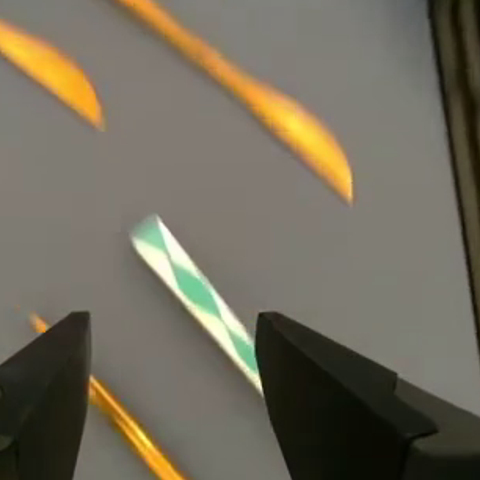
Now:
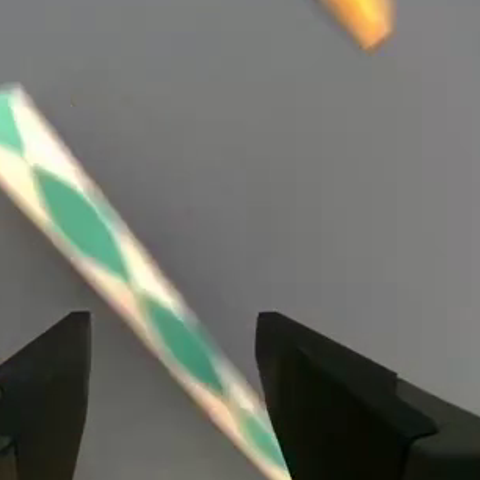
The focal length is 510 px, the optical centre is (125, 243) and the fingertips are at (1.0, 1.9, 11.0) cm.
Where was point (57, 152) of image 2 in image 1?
[181, 253]
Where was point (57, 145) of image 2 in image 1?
[180, 248]
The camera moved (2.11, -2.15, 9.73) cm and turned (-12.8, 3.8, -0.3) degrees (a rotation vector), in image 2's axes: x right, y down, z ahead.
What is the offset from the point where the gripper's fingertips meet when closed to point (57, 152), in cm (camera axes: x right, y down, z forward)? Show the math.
Match in image 1: (181, 253)
Lens distortion: small
With the camera's turn undone = (181, 253) rotated by (12.8, -3.8, 0.3) degrees = (148, 138)
Shift in x = 148 − 57 = 91 px
Pixels from centre = 148 − 125 = 23 px
Depth = (focal length × move right − pixels from centre × move ahead) / shift = (510 × 2.11 − 23 × 9.73) / 91 = (1076.1 − 223.79) / 91 = 852.31 / 91 = 9.4 cm
Right of the camera = (x − centre x) × depth / focal length = (57 − 125) × 9.4 / 510 = -1.3 cm
Down from the camera = (y − centre y) × depth / focal length = (152 − 243) × 9.4 / 510 = -1.7 cm
From the fingertips = (right, down, depth) − fingertips = (-1.3, -1.7, 9.4) − (1.0, 1.9, 11.0) = (-2.3, -3.6, -1.6) cm
Between the fingers? no
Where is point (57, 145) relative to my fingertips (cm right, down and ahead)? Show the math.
Match in image 1: (180, 248)
Lens distortion: small
With the camera's turn undone = (180, 248) rotated by (12.8, -3.8, 0.3) degrees = (147, 133)
Shift in x = 147 − 57 = 90 px
Pixels from centre = 147 − 125 = 22 px
Depth = (focal length × move right − pixels from centre × move ahead) / shift = (510 × 2.11 − 22 × 9.73) / 90 = (1076.1 − 214.06) / 90 = 862.04 / 90 = 9.6 cm
Right of the camera = (x − centre x) × depth / focal length = (57 − 125) × 9.6 / 510 = -1.3 cm
Down from the camera = (y − centre y) × depth / focal length = (145 − 243) × 9.6 / 510 = -1.8 cm
From the fingertips = (right, down, depth) − fingertips = (-1.3, -1.8, 9.6) − (1.0, 1.9, 11.0) = (-2.3, -3.7, -1.4) cm
Between the fingers? no
